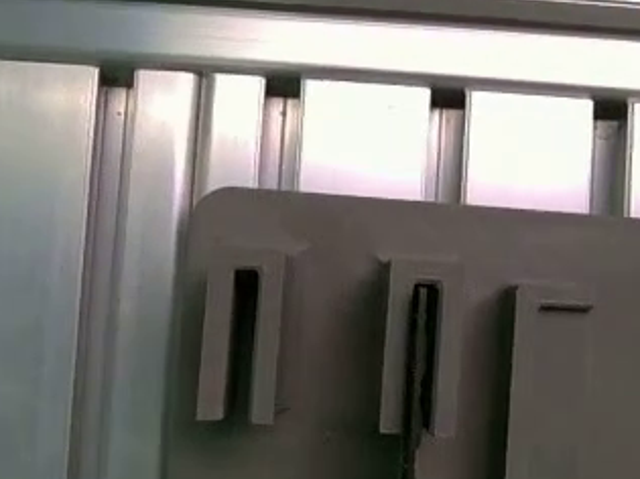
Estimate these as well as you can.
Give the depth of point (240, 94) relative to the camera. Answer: I'd say 7.6 inches.
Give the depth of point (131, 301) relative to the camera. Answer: I'd say 7.4 inches.
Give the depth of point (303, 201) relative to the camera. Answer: I'd say 7.3 inches.
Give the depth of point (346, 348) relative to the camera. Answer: I'd say 7.2 inches.
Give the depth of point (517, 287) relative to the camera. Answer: I'd say 6.8 inches.
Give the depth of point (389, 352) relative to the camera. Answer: I'd say 6.4 inches.
